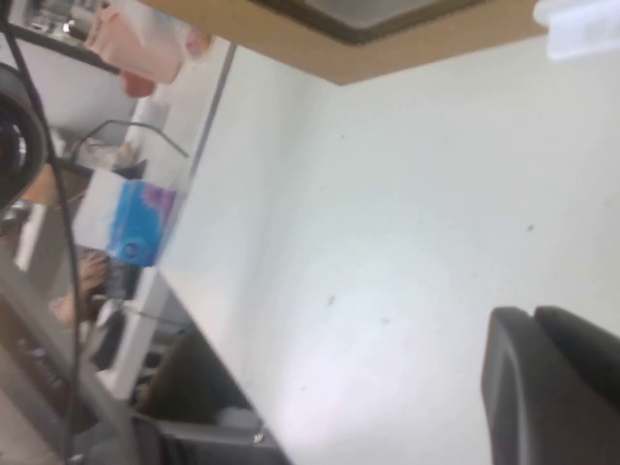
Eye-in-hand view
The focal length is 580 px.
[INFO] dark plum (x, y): Not found
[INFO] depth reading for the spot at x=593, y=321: 0.30 m
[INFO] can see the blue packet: Yes
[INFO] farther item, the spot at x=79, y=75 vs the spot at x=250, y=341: The spot at x=79, y=75
